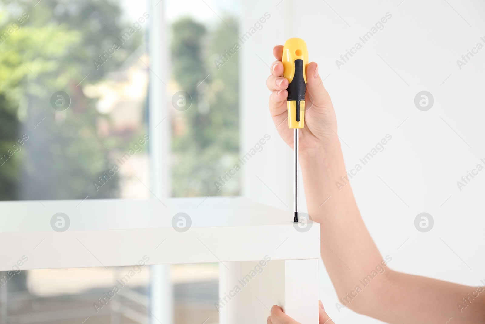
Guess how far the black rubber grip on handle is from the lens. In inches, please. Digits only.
27.7
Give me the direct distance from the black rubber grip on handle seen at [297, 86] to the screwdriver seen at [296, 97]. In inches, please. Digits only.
0.6
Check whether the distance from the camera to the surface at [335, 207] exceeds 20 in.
yes
